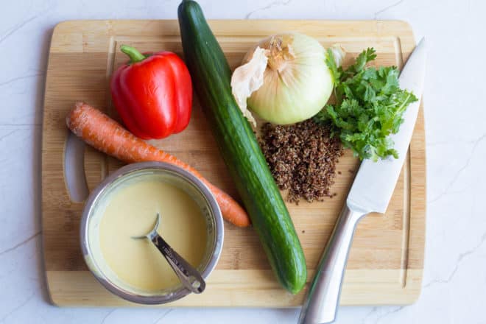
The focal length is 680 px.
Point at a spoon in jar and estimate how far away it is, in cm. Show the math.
Position in the image: (176, 261)
Edge pixels: (150, 231), (202, 291)
Span in pixels = sqrt((202 - 150)**2 + (291 - 231)**2) = 79 px
True span ~ 7.2 cm
Depth = focal length * true span / span in pixels = 680 * 7.2 / 79 = 62.0 cm
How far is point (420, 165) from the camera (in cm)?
69.7
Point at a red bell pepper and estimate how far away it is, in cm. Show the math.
Position in the image: (152, 93)
Edge pixels: (132, 47), (166, 136)
Span in pixels = sqrt((166 - 132)**2 + (136 - 47)**2) = 95 px
True span ~ 9.2 cm
Depth = focal length * true span / span in pixels = 680 * 9.2 / 95 = 65.9 cm
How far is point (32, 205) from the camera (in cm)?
70.9
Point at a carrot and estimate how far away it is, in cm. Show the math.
Position in the image: (139, 152)
Edge pixels: (70, 113), (248, 219)
Span in pixels = sqrt((248 - 70)**2 + (219 - 113)**2) = 207 px
True span ~ 20.8 cm
Depth = focal length * true span / span in pixels = 680 * 20.8 / 207 = 68.3 cm
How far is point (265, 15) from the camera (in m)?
0.73
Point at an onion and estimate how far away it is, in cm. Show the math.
Position in the image: (284, 79)
Edge pixels: (236, 99), (343, 54)
Span in pixels = sqrt((343 - 236)**2 + (99 - 54)**2) = 116 px
True span ~ 11.3 cm
Depth = focal length * true span / span in pixels = 680 * 11.3 / 116 = 66.2 cm
